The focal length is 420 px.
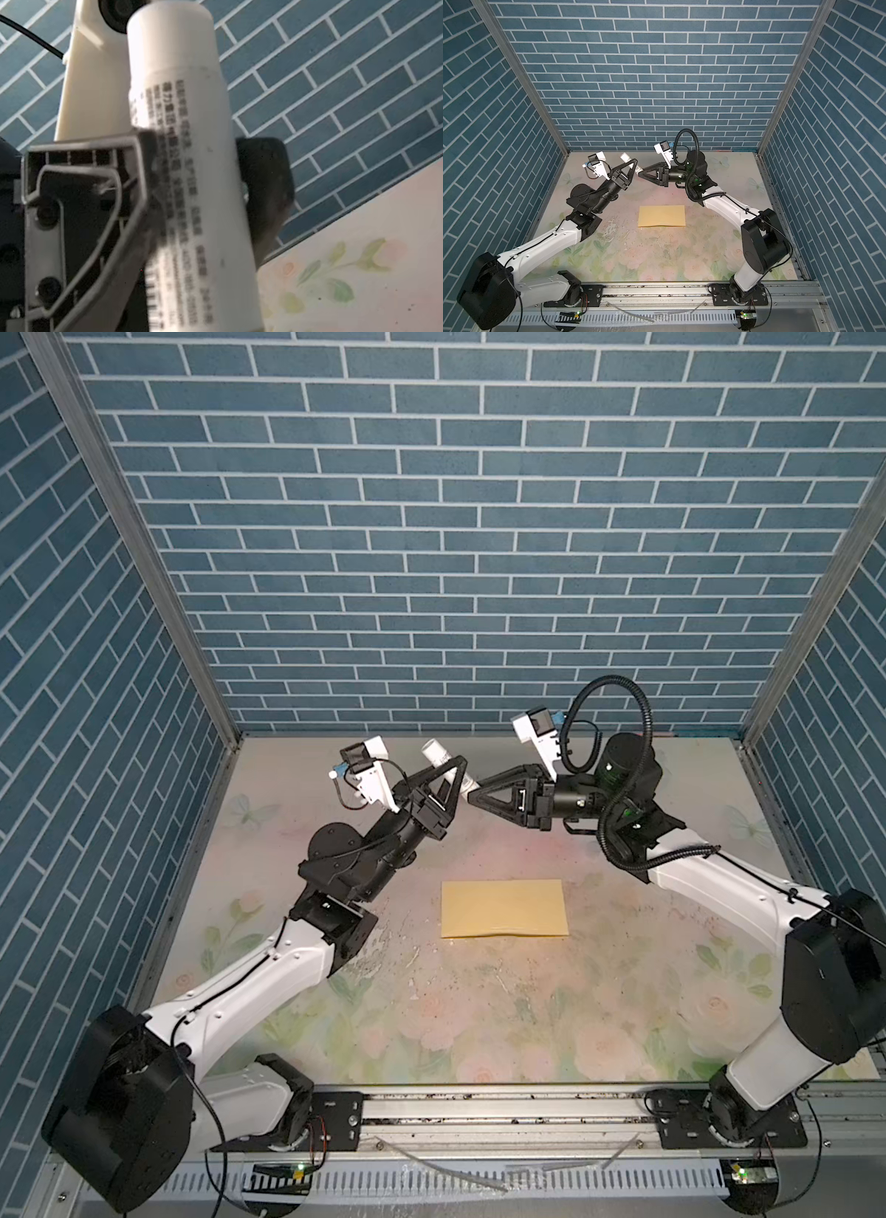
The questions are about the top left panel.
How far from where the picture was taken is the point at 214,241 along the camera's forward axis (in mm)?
89

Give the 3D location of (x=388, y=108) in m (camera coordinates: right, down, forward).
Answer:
(0.261, -0.085, 0.661)

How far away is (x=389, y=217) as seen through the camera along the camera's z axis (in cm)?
60.6

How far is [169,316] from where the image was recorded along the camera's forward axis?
0.088m

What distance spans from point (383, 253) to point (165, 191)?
1.767 feet

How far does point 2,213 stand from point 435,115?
670 mm

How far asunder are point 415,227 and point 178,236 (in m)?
0.548

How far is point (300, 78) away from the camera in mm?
639

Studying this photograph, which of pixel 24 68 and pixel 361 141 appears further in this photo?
pixel 361 141

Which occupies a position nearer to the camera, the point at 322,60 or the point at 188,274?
the point at 188,274

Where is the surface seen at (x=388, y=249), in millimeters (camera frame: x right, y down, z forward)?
(219, 101, 566)

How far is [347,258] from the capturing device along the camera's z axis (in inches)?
23.62

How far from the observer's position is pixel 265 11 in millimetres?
597

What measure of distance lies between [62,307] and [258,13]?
21.64 inches

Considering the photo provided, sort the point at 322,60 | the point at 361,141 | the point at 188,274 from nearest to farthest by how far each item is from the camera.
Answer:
the point at 188,274
the point at 322,60
the point at 361,141

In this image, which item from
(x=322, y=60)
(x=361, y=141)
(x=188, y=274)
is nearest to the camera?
(x=188, y=274)

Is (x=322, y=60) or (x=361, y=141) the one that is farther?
(x=361, y=141)

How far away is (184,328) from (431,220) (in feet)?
1.803

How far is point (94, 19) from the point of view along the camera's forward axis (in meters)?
0.160

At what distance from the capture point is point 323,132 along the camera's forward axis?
2.215 feet

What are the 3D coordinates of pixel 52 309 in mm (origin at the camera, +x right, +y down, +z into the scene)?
(-46, 36, 115)

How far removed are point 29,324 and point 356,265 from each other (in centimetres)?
51.9

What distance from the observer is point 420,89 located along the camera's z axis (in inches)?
25.53
